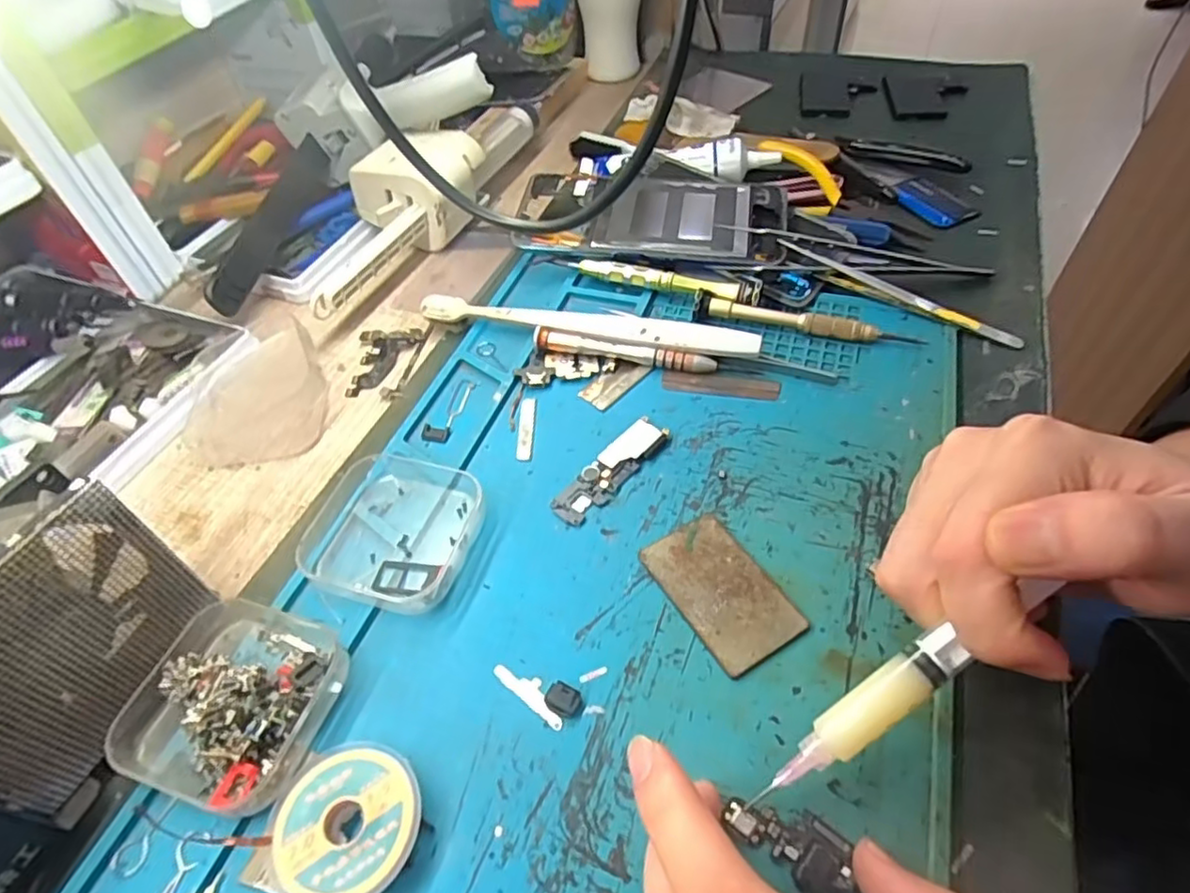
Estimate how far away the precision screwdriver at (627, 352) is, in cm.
33.1
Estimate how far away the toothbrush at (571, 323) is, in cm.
34.0
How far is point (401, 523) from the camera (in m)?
0.262
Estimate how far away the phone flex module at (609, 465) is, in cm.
29.0
